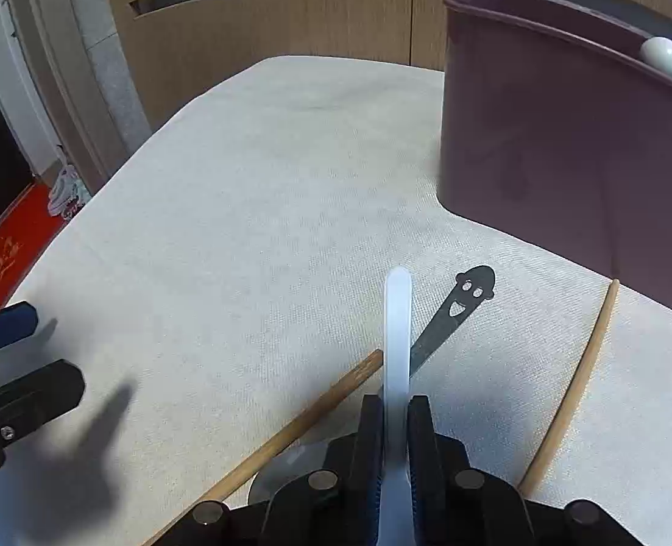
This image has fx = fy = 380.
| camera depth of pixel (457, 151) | 0.155 metres |
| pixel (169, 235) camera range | 0.200 metres |
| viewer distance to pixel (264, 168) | 0.224 metres |
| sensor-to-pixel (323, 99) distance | 0.274 metres |
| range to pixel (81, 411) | 0.140 metres |
